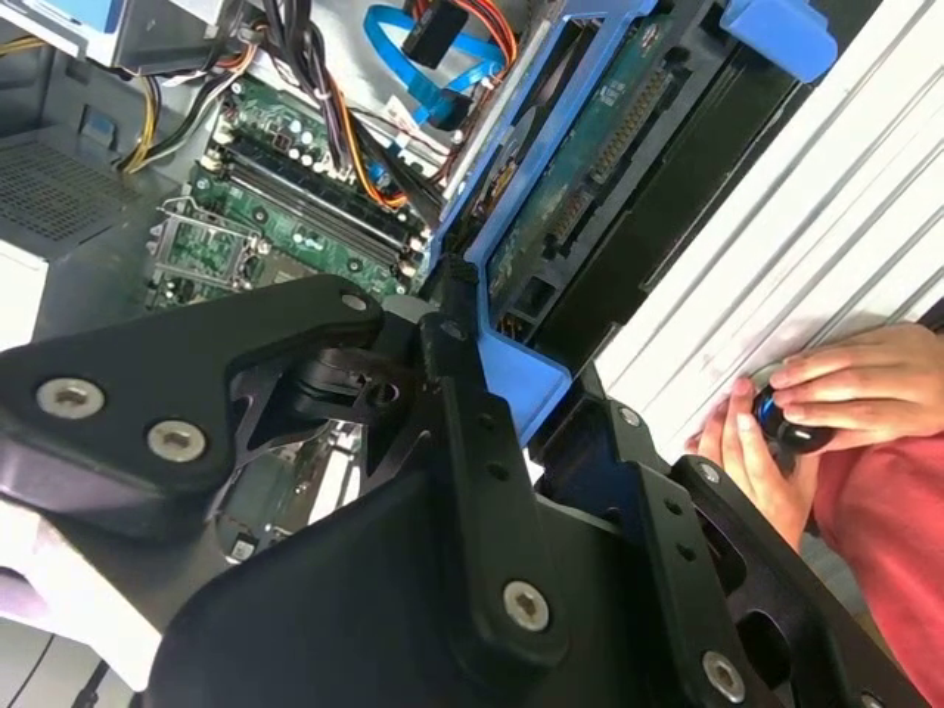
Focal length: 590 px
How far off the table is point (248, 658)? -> Its height is 39 cm.
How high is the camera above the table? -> The camera is at 42 cm.
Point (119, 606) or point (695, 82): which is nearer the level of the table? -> It's point (695, 82).
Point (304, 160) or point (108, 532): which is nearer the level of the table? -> Point (304, 160) is lower.
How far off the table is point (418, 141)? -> Its height is 6 cm.
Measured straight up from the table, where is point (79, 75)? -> It's 0 cm up.
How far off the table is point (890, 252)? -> It's 0 cm up.
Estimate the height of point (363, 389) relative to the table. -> Its height is 34 cm.
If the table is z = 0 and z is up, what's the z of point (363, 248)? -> Its height is 2 cm.
